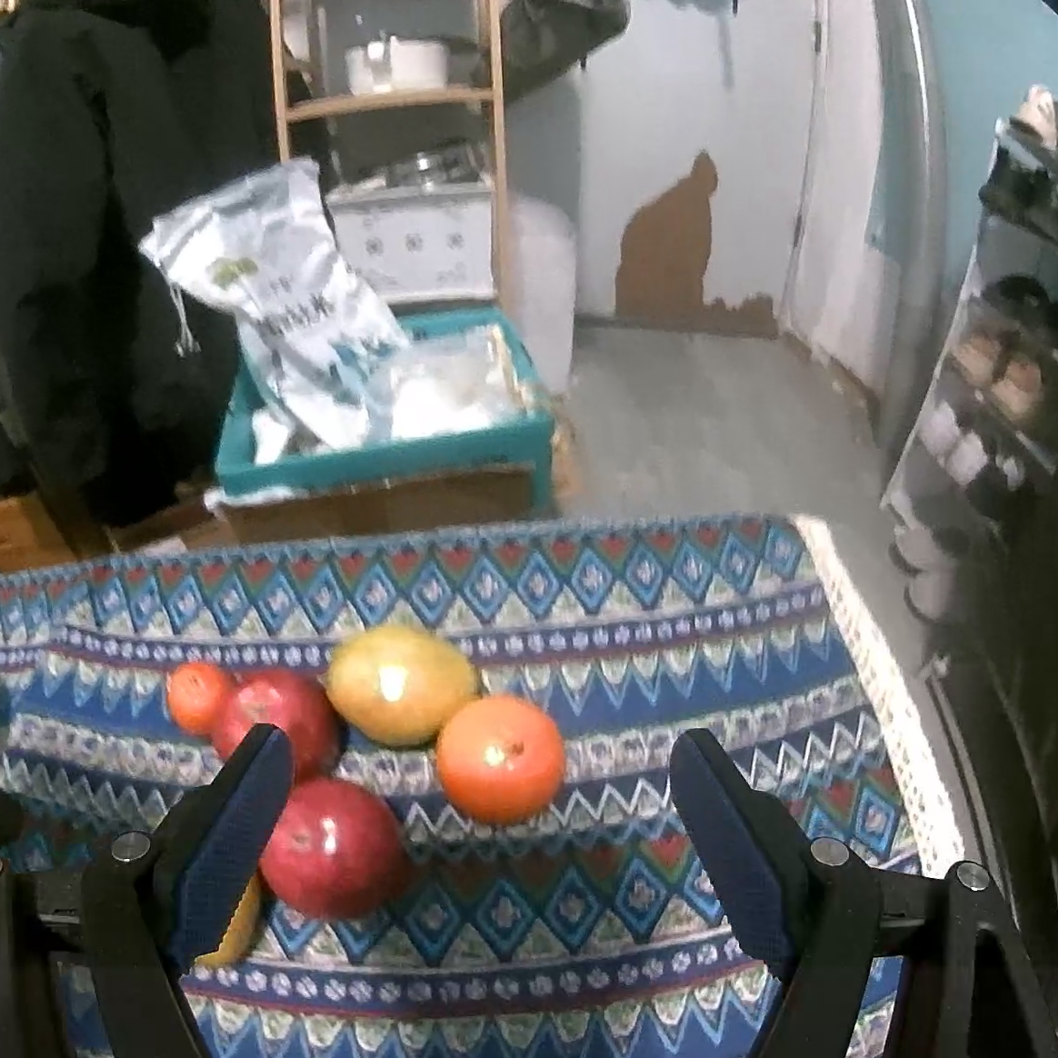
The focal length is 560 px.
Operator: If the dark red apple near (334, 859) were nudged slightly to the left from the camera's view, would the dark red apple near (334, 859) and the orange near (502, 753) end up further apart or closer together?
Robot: further apart
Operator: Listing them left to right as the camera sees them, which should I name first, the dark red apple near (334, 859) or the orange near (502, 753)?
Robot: the dark red apple
